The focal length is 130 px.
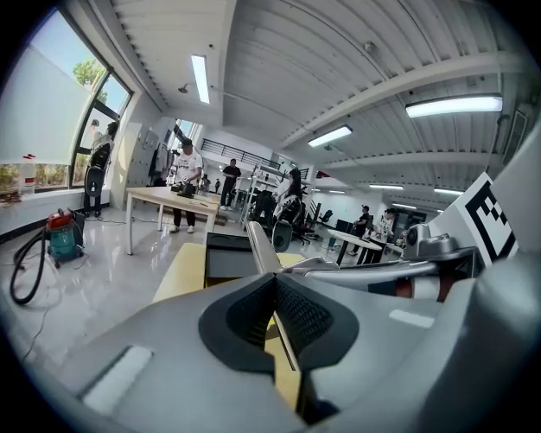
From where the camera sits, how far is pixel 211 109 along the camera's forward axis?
7.620m

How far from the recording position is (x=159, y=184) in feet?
32.877

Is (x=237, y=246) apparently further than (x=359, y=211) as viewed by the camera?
No

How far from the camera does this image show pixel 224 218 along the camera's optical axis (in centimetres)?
1011.9

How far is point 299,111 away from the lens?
20.689 feet

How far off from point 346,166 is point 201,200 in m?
12.490

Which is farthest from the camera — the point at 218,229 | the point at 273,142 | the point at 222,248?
the point at 273,142

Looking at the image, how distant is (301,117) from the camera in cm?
674.2

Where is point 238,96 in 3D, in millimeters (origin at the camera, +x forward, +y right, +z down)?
(5740, -1897, -6833)

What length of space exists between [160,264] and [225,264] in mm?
4575

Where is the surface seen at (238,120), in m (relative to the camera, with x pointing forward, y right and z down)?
(8.726, -2.632, -7.518)

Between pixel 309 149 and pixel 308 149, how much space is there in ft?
0.538

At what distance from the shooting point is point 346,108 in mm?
4242

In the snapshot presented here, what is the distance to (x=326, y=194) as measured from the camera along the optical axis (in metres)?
18.399

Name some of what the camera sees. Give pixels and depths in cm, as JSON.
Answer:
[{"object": "black lid", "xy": [225, 257], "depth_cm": 111.9}]

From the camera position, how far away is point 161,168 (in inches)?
364.45

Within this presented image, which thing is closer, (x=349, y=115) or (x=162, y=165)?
(x=349, y=115)

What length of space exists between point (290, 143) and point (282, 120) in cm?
244.2
